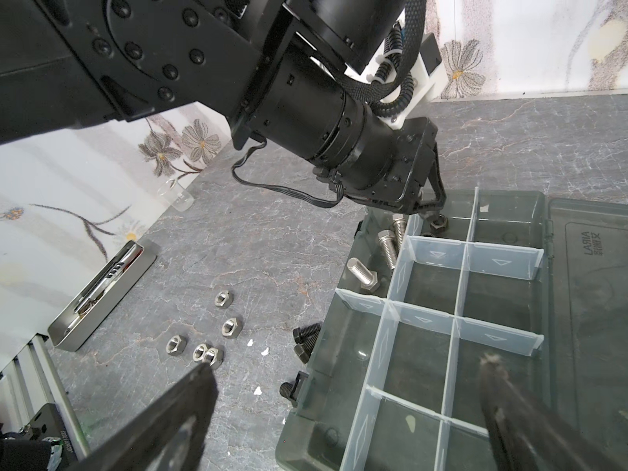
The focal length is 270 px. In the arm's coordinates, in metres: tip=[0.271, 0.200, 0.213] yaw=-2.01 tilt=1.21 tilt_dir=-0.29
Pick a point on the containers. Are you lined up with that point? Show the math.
Containers: at (311, 428)
Spot straight below the gripper: (425, 441)
Error right in the image ≈ -0.108 m
Error up in the image ≈ 0.010 m
Image right, in the arm's axes = (cos(yaw), sin(yaw)) = (cos(-2.01), sin(-2.01)) = (-0.425, -0.905)
Image up, in the arm's axes = (-sin(yaw), cos(yaw)) = (0.905, -0.425)
Move = error right × image right + error up × image up = -0.108 × (-0.425, -0.905) + 0.010 × (0.905, -0.425) = (0.055, 0.093) m
Target = tip + move = (0.271, 0.200) + (0.055, 0.093) = (0.326, 0.293) m
Length of the move = √(0.055² + 0.093²) = 0.108 m
Lined up (within 0.02 m)? 0.108 ≥ 0.02, so no
